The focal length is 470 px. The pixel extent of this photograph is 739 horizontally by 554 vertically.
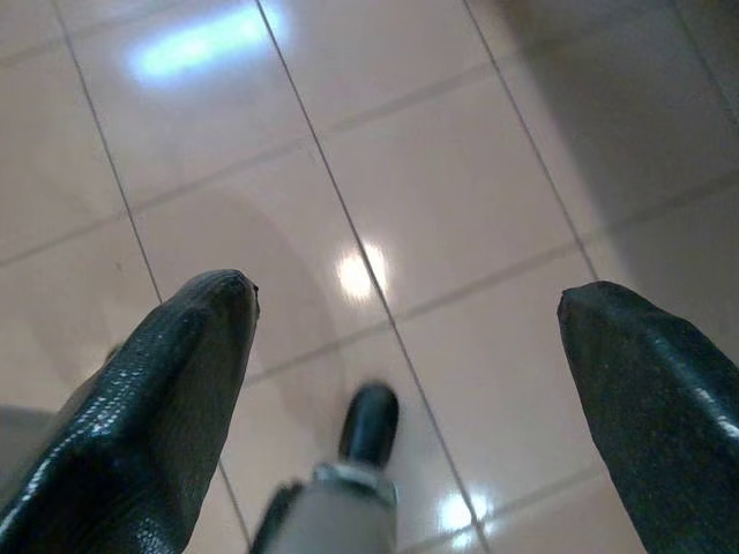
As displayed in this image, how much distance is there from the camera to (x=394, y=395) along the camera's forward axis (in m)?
0.651

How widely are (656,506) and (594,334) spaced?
0.029 m

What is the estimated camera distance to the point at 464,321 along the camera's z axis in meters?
0.683

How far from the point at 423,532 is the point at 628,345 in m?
0.664

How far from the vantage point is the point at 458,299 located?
0.688 meters

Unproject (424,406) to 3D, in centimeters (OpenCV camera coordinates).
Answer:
(7.3, 19.3, 66.6)

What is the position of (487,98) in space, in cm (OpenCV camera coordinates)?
(18.1, -26.8, 74.0)

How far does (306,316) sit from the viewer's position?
682 millimetres

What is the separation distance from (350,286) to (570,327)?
0.595 meters

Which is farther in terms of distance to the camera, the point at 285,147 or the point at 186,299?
the point at 285,147

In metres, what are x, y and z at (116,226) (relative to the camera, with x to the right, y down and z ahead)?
(-0.384, -0.064, 0.705)

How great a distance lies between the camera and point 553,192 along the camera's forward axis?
718mm

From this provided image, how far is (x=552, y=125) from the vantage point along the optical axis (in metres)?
0.741

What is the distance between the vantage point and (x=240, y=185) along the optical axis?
0.710 m

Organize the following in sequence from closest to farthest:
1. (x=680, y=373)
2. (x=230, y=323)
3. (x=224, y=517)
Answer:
(x=680, y=373) → (x=230, y=323) → (x=224, y=517)

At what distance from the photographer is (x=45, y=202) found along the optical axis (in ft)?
2.366

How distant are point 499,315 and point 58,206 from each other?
2.245ft

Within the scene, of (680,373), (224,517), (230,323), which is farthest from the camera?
(224,517)

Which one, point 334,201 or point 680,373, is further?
point 334,201

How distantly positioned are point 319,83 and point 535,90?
1.117 feet

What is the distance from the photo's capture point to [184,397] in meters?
0.067

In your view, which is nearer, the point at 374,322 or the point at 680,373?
the point at 680,373

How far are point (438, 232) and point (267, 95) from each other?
33.9 centimetres
